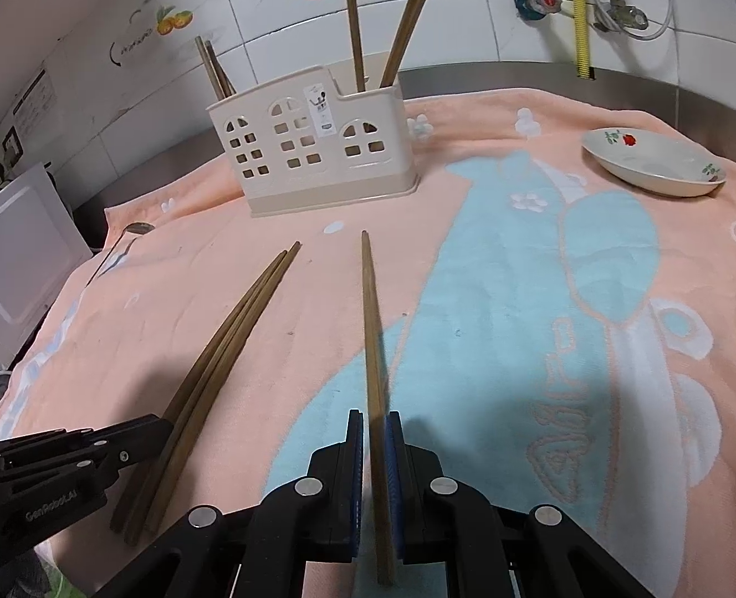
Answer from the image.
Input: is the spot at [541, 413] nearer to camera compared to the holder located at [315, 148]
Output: Yes
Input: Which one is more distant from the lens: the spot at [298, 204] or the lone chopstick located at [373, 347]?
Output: spot at [298, 204]
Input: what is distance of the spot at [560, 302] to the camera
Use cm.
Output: 16.8
